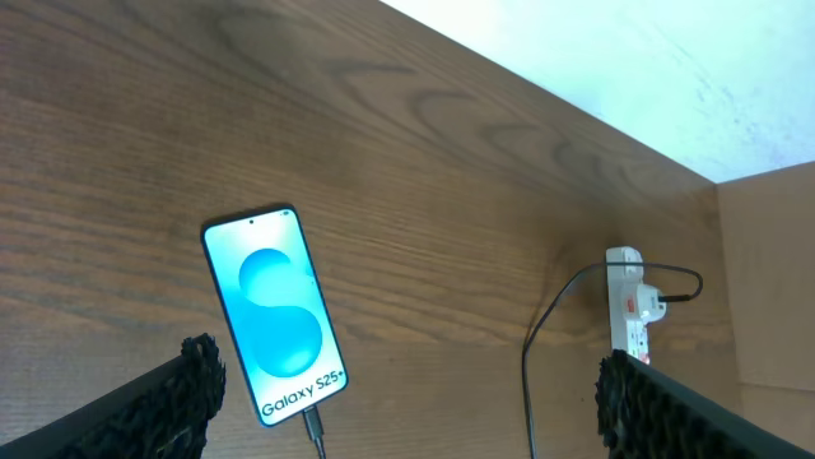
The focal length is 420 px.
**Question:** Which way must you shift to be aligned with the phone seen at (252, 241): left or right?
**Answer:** left

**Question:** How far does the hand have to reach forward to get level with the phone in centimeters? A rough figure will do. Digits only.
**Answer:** 21

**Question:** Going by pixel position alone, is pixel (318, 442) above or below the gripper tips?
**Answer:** below

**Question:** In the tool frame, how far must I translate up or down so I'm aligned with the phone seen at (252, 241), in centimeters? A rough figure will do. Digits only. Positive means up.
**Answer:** -8

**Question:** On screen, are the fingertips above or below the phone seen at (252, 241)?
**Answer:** below

